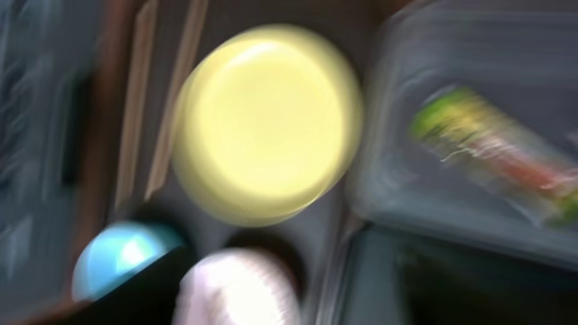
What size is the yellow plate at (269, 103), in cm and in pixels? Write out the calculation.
Real size ~ 22.4 cm
Opposite edges: (183, 186), (346, 63)
Size in pixels = sqrt((346 - 183)**2 + (186 - 63)**2) = 204 px
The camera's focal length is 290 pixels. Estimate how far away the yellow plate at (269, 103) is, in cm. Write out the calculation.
Depth = focal length * real size / size in pixels = 290 * 22.4 / 204 = 31.8 cm
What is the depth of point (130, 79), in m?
0.359
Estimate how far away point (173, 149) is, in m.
0.344
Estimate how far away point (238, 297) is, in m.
0.313
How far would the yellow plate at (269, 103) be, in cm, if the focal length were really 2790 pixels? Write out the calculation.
Depth = focal length * real size / size in pixels = 2790 * 22.4 / 204 = 306.4 cm
